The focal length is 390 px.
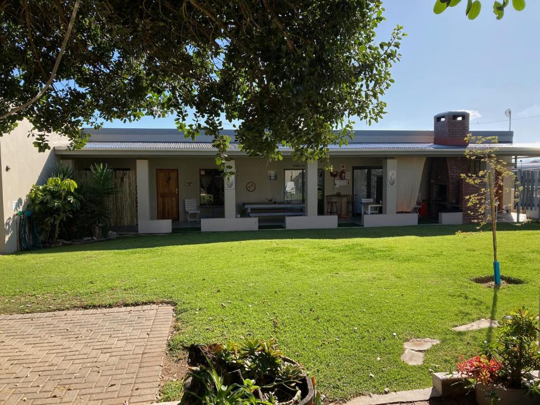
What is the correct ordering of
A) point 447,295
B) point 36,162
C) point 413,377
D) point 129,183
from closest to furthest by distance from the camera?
point 413,377 < point 447,295 < point 36,162 < point 129,183

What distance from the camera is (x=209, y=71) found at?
4.35 metres

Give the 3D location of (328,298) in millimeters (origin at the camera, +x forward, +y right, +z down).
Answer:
(5875, 876, 1434)

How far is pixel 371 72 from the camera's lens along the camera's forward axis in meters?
3.24

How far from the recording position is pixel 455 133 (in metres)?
17.3

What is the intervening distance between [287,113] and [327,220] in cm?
1147

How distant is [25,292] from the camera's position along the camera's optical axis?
6.41 metres

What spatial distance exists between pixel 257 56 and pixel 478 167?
49.8 ft

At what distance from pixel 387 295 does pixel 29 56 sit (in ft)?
18.8

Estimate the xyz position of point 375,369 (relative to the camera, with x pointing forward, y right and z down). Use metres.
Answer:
(3.82, 1.02, 1.62)

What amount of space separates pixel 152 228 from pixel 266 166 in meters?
5.55

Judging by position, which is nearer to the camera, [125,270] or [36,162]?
[125,270]

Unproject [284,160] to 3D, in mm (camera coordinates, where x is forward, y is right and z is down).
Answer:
(16766, 617, -1782)

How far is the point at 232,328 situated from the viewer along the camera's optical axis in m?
4.74

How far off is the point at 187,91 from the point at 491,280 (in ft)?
19.6

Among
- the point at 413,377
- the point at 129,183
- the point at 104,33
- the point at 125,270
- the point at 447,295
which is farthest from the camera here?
the point at 129,183

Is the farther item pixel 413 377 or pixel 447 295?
pixel 447 295

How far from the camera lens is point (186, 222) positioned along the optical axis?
54.6 feet

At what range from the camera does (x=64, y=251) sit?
400 inches

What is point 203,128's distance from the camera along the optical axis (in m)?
3.93

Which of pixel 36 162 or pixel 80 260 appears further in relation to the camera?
pixel 36 162

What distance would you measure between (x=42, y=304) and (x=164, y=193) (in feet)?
35.9

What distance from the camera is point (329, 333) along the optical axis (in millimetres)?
4633
